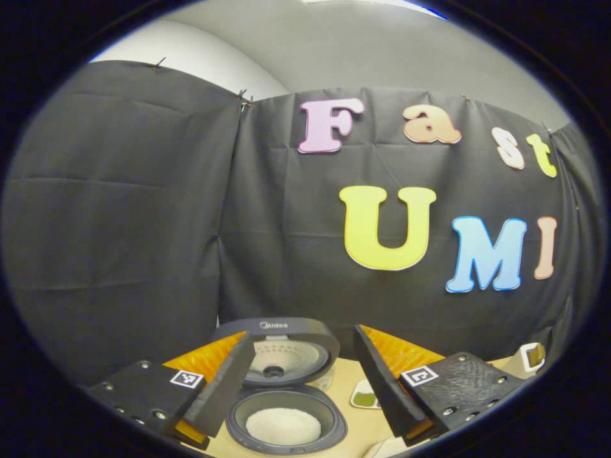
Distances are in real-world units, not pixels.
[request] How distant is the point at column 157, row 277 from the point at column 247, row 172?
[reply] 25 inches.
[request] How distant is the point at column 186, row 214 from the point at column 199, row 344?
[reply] 26 inches.
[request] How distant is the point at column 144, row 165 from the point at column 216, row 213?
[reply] 16 inches.
